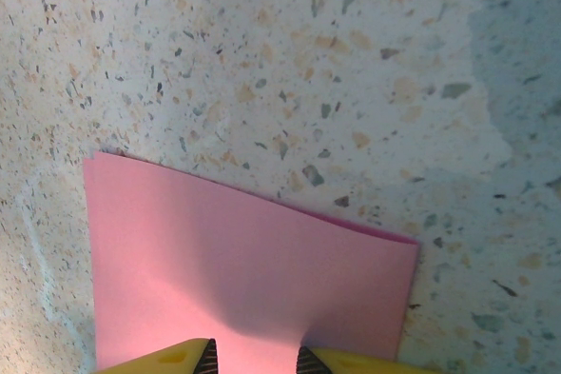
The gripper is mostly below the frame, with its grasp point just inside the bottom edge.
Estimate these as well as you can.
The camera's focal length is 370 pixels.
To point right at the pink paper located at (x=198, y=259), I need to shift 2 centimeters left and 2 centimeters up.
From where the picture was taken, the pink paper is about 10 centimeters away.
